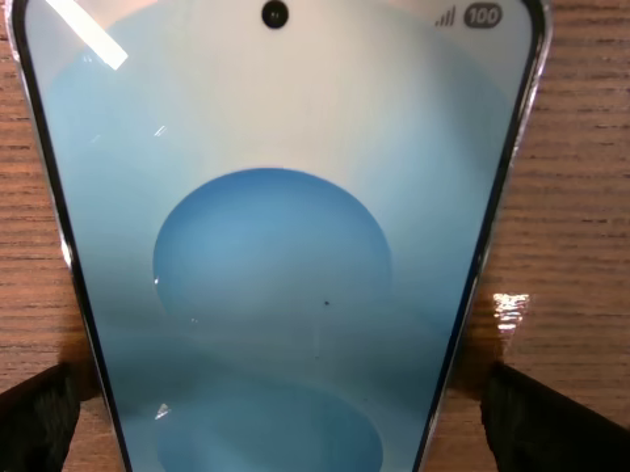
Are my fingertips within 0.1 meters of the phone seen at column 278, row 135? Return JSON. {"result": true}
